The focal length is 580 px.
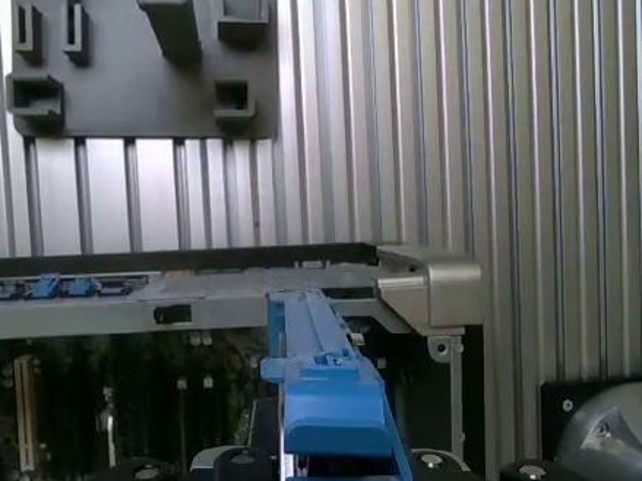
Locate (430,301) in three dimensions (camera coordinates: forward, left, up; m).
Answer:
(0.320, -0.059, -0.033)

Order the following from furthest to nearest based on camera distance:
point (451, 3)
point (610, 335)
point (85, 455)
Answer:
1. point (610, 335)
2. point (451, 3)
3. point (85, 455)

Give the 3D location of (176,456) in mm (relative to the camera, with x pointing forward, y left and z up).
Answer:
(442, 113, -170)

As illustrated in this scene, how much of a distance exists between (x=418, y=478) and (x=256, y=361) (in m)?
0.35

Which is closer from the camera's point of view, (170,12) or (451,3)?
(170,12)

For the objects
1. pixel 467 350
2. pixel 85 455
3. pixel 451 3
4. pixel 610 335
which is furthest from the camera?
pixel 610 335

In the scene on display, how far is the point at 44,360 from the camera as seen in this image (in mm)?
427

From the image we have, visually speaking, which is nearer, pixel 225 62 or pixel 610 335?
pixel 225 62

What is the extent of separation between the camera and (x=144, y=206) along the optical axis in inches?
18.05

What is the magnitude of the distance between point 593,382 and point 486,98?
264 mm

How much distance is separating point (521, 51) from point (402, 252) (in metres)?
0.24

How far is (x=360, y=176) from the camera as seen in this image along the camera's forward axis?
48.6 centimetres

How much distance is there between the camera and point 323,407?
0.370 feet

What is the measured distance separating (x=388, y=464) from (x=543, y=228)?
44.5 cm

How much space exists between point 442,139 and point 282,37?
157 mm

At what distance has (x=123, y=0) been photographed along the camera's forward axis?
44.4cm

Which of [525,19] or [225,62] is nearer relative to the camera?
[225,62]

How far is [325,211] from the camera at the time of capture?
0.48 m

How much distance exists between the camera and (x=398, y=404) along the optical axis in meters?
0.47

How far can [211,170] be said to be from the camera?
467 millimetres

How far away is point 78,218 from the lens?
0.45 meters

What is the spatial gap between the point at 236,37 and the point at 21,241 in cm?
23.6

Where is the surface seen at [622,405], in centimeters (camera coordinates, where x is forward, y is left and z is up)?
(49.9, -25.0, -13.8)
